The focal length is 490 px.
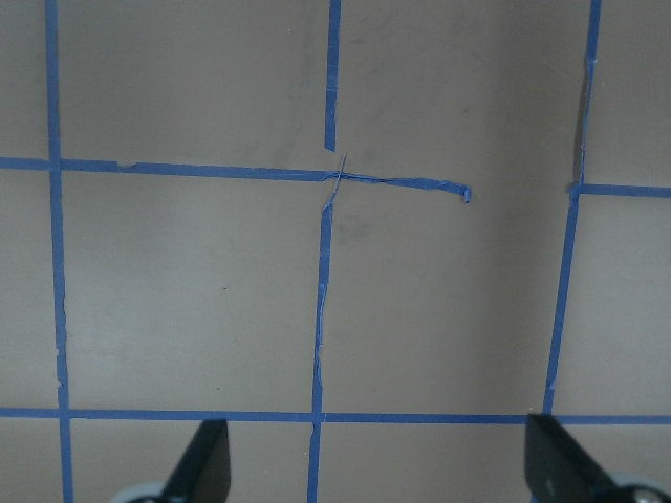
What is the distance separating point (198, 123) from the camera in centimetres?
42.8

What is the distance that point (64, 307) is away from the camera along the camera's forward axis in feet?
1.47

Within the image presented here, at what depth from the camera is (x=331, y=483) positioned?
1.626 feet

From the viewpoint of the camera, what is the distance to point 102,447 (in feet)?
1.55

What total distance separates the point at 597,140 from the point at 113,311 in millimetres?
477

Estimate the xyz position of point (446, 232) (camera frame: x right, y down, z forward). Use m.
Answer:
(0.103, -0.020, 0.459)

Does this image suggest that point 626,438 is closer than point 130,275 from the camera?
No

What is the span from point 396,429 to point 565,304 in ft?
0.68

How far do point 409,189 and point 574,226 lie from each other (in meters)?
0.17

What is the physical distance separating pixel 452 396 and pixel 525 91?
0.30 m

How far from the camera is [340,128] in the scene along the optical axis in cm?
43.7

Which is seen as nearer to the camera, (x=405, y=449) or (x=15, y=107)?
(x=15, y=107)

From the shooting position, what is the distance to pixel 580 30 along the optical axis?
1.429ft

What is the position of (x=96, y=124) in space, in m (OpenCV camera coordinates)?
(-0.209, -0.112, 0.423)

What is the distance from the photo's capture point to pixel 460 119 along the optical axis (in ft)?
1.45

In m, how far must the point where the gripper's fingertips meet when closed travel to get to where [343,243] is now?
0.30

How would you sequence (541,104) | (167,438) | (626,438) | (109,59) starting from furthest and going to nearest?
1. (626,438)
2. (167,438)
3. (541,104)
4. (109,59)

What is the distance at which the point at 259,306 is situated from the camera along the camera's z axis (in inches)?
18.09

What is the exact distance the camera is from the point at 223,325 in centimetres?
46.0

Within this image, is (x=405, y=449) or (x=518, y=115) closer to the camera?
(x=518, y=115)

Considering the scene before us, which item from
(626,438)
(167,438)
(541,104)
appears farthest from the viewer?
(626,438)

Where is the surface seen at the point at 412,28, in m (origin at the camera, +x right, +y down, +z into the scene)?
(0.066, -0.197, 0.426)

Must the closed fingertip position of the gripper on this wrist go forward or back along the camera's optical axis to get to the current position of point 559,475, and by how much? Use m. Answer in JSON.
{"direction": "back", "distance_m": 0.038}

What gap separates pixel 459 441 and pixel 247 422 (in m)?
0.21

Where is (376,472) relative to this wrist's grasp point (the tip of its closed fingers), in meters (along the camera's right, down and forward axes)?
(0.029, 0.166, 0.336)

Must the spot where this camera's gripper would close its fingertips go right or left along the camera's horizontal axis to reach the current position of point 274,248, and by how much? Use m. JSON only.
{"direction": "left", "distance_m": 0.070}

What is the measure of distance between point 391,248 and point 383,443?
200 millimetres
